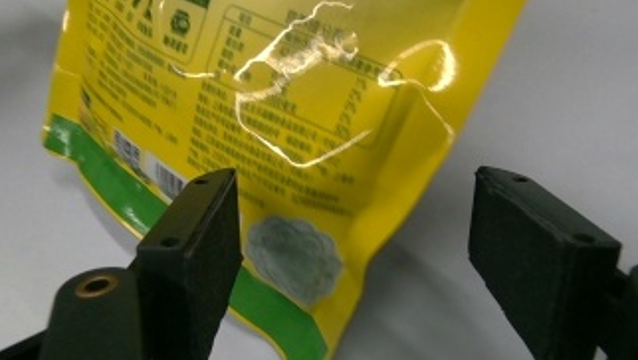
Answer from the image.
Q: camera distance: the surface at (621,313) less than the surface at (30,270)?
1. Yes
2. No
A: 1. Yes
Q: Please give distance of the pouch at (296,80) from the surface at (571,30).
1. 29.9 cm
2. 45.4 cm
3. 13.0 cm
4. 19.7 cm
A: 3. 13.0 cm
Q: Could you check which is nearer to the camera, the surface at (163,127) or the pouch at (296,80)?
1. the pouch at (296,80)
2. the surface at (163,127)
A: 1. the pouch at (296,80)
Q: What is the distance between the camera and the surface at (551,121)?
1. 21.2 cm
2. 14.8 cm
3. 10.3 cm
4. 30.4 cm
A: 2. 14.8 cm
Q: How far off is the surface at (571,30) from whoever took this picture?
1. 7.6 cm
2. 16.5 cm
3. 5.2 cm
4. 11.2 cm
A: 2. 16.5 cm
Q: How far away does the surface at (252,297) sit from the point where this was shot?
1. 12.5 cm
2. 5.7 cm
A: 1. 12.5 cm
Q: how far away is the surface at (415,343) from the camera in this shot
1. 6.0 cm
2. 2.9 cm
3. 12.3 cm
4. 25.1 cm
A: 3. 12.3 cm
